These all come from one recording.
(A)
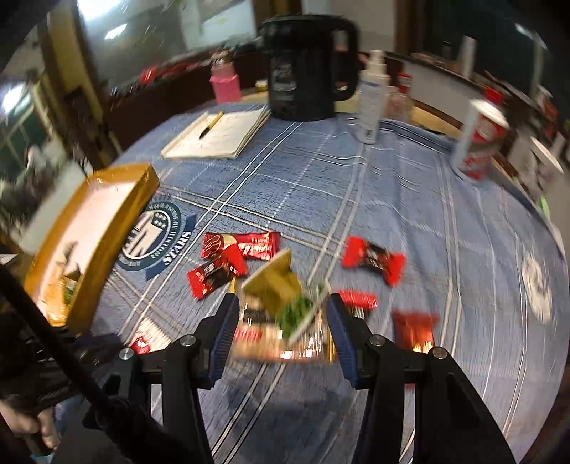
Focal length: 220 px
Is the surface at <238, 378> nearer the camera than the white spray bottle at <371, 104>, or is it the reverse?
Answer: surface at <238, 378>
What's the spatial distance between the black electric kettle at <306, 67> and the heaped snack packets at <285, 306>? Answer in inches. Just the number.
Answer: 15.8
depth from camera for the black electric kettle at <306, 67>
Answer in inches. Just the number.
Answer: 12.2
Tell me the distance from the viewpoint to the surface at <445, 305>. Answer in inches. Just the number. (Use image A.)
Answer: 6.8
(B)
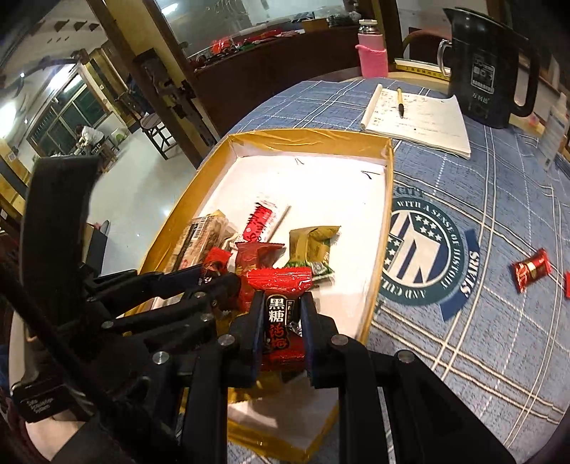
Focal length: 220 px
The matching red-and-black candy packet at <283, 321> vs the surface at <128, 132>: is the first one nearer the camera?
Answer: Yes
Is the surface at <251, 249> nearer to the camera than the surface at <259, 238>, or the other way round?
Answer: surface at <251, 249>
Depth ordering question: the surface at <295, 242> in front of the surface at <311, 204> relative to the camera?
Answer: Yes
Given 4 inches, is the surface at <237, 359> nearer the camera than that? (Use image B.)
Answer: Yes
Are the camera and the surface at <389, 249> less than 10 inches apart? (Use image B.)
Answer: Yes
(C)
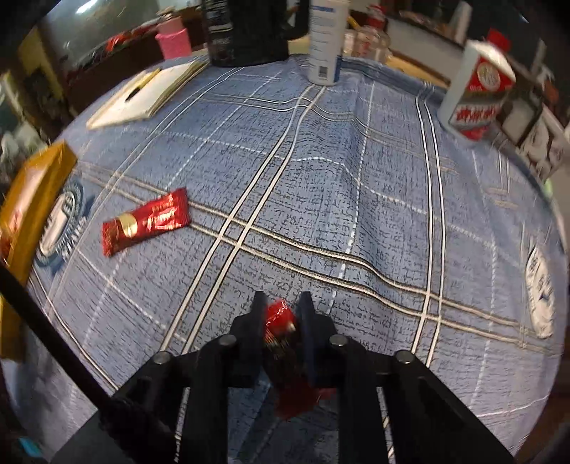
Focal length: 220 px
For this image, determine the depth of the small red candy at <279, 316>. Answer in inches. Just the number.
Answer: 4.3
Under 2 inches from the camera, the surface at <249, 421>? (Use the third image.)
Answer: No
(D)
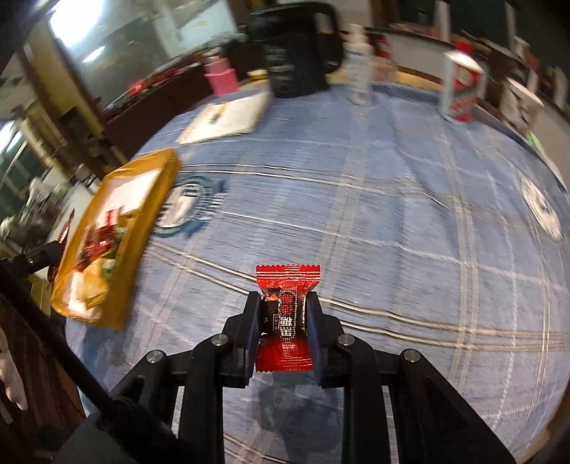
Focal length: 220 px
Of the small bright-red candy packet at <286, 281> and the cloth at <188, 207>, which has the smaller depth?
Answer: small bright-red candy packet
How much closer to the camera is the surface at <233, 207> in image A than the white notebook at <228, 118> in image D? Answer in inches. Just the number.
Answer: 5.7
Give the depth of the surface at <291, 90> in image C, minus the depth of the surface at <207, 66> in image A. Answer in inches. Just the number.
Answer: -30.6
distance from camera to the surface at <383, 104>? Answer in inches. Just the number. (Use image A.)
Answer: 11.0
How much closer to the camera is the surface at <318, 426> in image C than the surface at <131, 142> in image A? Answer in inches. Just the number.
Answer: 37.6
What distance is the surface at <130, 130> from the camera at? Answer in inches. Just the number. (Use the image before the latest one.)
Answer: 8.3
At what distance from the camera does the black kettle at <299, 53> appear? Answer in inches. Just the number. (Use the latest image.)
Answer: 13.2
